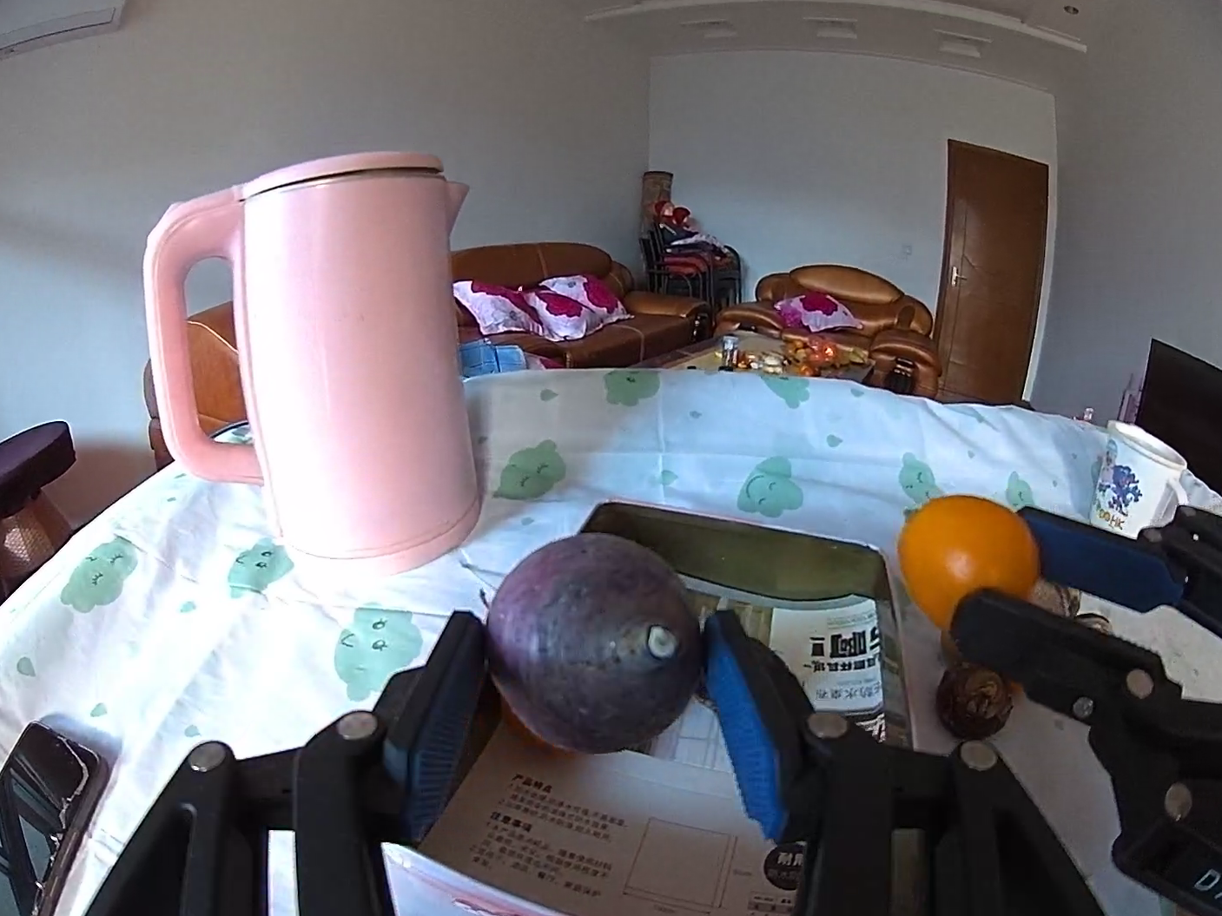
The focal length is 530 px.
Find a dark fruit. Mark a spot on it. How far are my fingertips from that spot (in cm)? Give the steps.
Where the fingertips would meet: at (592, 626), depth ≈ 13.1 cm
Dark fruit: at (596, 652), depth ≈ 9.9 cm
Ahead = object depth - fingertip depth = 9.9 - 13.1 = -3.2 cm
Right of the fingertips ≈ 0.1 cm
Down from the fingertips ≈ -0.3 cm
Total distance = √(ahead² + right² + down²) = √((-3.2)² + 0.1² + (-0.3)²) = 3.2 cm
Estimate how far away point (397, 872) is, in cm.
13.3
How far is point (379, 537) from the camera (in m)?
0.28
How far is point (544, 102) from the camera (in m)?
2.93
